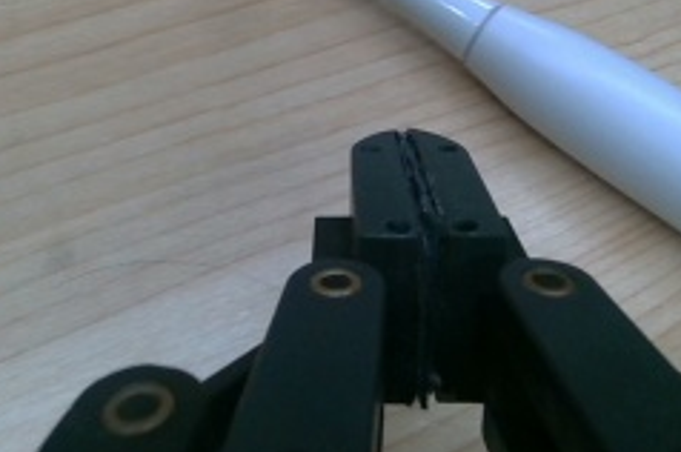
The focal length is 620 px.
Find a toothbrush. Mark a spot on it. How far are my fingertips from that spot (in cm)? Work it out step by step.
Where the fingertips would meet: pixel (394, 184), depth ≈ 11.2 cm
Toothbrush: pixel (593, 101), depth ≈ 13.2 cm
Forward = object depth − fingertip depth = 13.2 − 11.2 = 2.0 cm
Right of the fingertips ≈ 4.4 cm
Down from the fingertips ≈ -1.6 cm
Total distance = √(forward² + right² + down²) = √(2.0² + 4.4² + (-1.6)²) = 5.1 cm
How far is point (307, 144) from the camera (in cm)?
14.2
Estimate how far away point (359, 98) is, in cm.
14.9
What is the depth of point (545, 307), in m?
0.068
